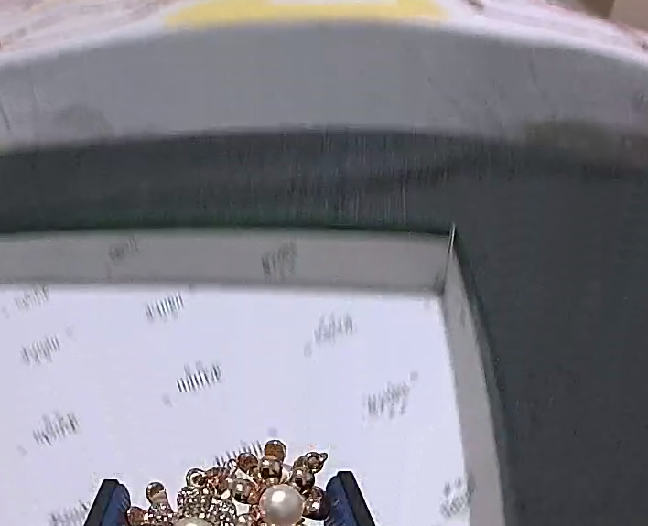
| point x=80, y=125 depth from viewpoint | 45.9 centimetres |
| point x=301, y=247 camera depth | 24.2 centimetres |
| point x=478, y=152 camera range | 41.0 centimetres |
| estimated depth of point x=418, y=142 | 41.8 centimetres |
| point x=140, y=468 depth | 17.3 centimetres |
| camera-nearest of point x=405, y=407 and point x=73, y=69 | Point x=405, y=407 |
